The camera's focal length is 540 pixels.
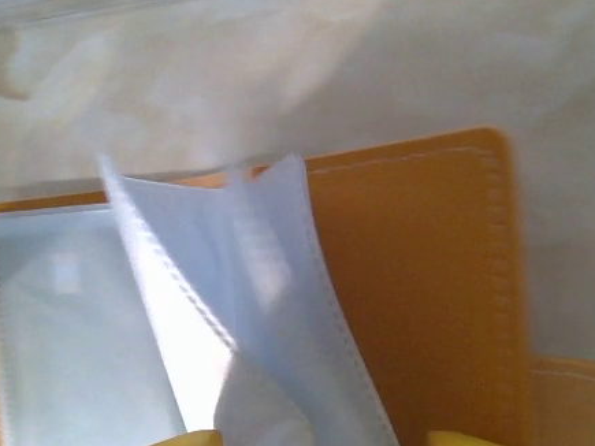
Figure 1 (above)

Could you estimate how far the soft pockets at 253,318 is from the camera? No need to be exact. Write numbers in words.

Eleven centimetres

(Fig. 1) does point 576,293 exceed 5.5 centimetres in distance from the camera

Yes

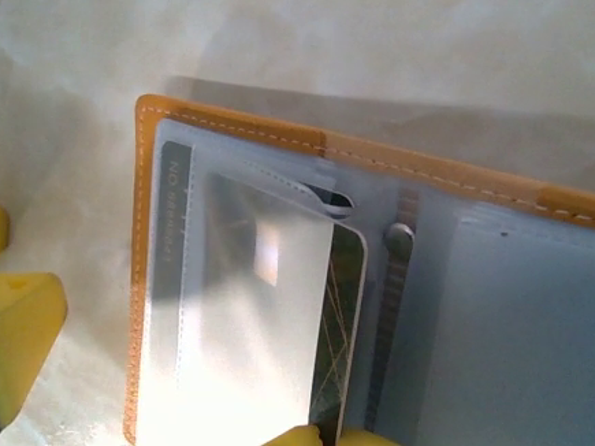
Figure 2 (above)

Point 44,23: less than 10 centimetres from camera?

No

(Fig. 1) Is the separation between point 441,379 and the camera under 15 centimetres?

Yes

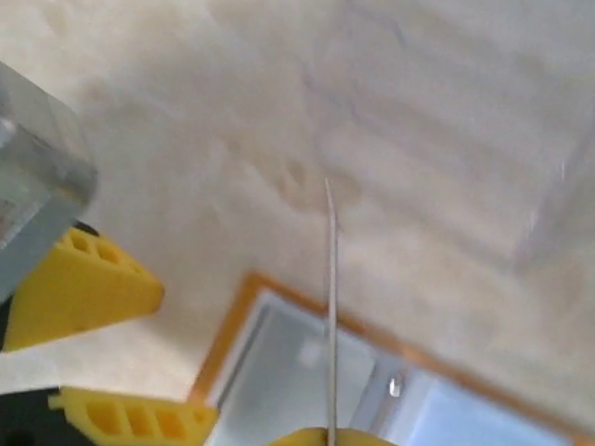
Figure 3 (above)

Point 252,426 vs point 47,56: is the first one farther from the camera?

No

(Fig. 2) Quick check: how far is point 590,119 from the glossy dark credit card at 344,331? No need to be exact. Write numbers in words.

Six centimetres

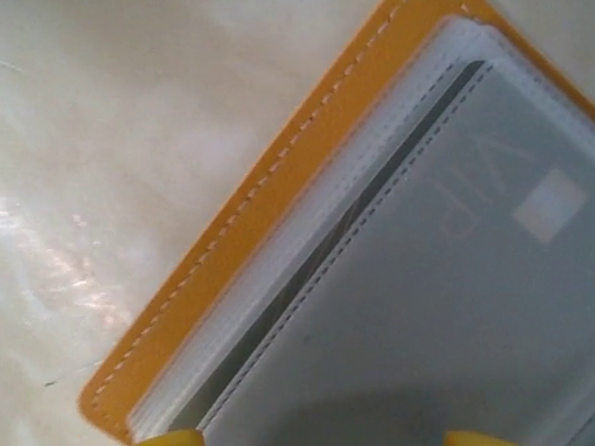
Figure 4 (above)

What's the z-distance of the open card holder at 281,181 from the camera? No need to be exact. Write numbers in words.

Ten centimetres

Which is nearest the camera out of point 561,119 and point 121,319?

Point 561,119

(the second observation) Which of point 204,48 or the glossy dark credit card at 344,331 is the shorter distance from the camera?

The glossy dark credit card at 344,331

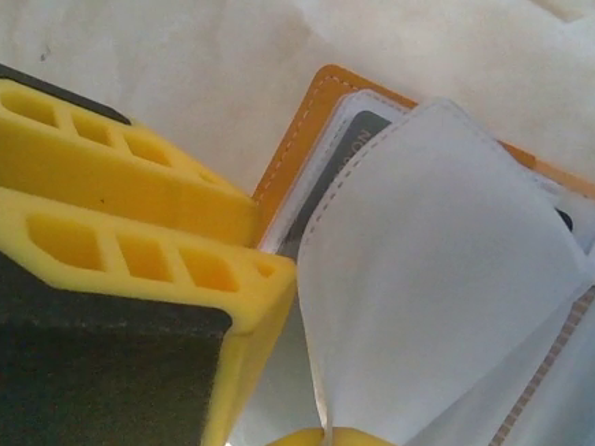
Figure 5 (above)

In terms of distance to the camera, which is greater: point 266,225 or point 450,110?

Point 266,225

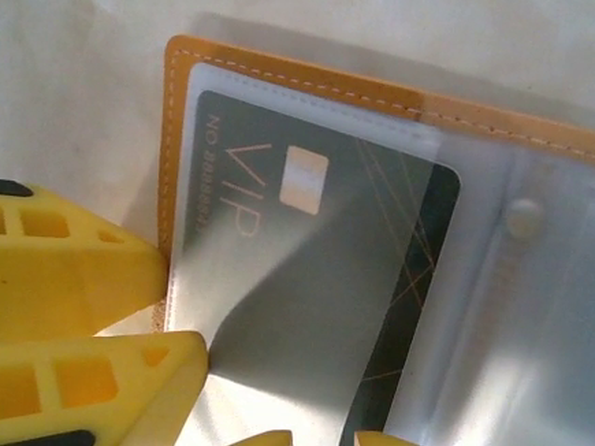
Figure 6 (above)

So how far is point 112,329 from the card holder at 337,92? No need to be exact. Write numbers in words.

Ten centimetres

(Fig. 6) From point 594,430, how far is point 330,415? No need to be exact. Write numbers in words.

Five centimetres

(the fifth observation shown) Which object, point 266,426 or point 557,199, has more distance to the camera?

Point 266,426

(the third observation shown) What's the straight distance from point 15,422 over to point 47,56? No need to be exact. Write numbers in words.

Twenty-six centimetres

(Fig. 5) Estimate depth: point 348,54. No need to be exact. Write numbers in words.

Fourteen centimetres

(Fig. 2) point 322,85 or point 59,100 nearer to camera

Point 322,85

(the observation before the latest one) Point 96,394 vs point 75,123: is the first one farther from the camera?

No

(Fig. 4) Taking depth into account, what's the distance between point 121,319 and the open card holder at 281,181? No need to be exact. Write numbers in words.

Four centimetres

